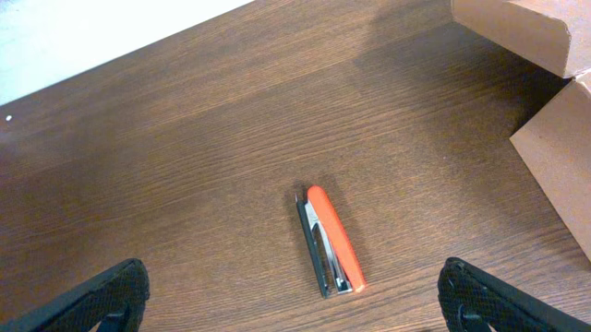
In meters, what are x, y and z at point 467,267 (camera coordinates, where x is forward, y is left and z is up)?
(0.082, -0.048, -0.028)

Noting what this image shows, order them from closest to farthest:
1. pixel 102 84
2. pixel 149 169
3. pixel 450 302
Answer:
pixel 450 302 → pixel 149 169 → pixel 102 84

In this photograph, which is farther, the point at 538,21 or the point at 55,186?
the point at 55,186

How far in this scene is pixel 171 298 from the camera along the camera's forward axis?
318mm

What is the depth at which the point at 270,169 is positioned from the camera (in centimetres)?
33.5

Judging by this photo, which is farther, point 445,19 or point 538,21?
point 445,19

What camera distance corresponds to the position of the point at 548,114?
0.213 metres

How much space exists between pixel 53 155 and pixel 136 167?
0.492 feet

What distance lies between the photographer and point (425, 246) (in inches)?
10.78

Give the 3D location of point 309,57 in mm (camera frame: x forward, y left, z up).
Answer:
(366, -17, 134)

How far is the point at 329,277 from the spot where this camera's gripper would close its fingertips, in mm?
206

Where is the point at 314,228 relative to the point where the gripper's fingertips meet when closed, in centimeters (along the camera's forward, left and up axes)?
(19.3, -1.9, -2.5)

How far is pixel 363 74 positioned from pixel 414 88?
0.192ft

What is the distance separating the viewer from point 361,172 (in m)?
0.308

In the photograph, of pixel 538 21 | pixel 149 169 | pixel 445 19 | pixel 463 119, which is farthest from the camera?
pixel 149 169

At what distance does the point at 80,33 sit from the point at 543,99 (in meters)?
0.557

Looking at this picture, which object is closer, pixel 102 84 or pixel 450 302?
pixel 450 302

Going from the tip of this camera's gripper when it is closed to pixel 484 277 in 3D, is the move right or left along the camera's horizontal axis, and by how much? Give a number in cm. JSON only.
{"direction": "right", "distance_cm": 5.0}

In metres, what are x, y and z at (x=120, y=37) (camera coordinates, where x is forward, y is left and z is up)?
(0.423, 0.250, 0.185)

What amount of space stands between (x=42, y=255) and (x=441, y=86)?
519 mm

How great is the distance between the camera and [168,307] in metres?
0.316

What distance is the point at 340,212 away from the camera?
0.302 m

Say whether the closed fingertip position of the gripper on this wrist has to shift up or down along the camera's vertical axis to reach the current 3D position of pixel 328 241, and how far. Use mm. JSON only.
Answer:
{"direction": "down", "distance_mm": 35}

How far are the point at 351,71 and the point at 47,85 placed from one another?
18.63 inches

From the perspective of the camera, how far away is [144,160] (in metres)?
0.381

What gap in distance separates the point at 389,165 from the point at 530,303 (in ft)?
0.807

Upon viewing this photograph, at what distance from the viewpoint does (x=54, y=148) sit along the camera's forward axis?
16.78 inches
